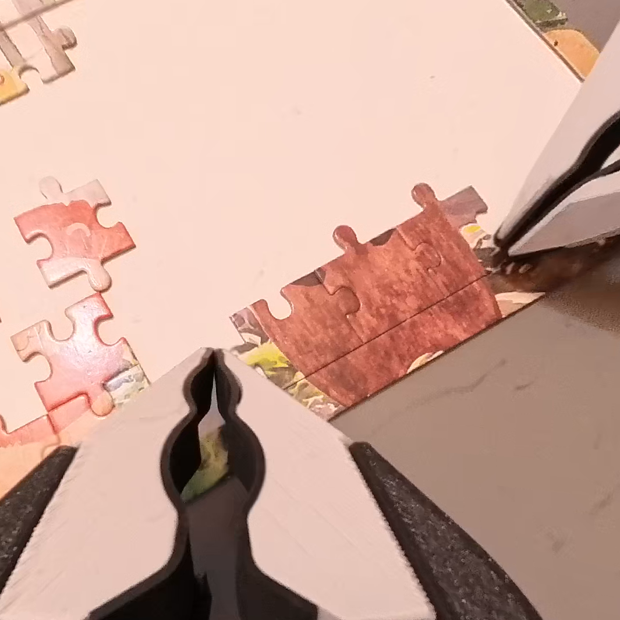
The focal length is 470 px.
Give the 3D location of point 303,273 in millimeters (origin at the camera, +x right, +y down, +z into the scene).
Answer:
(-4, -11, 173)

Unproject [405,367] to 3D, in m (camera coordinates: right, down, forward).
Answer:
(0.030, 0.021, 0.165)

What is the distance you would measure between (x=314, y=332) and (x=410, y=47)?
130 mm

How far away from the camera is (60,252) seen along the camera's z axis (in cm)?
16.0

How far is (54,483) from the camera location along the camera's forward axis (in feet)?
0.24

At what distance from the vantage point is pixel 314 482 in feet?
0.27

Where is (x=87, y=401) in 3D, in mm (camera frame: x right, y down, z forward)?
(-72, 29, 140)

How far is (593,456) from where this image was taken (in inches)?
6.40

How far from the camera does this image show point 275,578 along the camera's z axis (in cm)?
6.3

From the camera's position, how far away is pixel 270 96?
0.20 meters

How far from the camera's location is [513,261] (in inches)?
7.41

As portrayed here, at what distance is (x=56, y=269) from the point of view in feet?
0.52

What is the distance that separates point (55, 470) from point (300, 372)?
0.300 feet

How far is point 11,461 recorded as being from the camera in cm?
12.7

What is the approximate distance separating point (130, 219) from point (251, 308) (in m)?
0.06
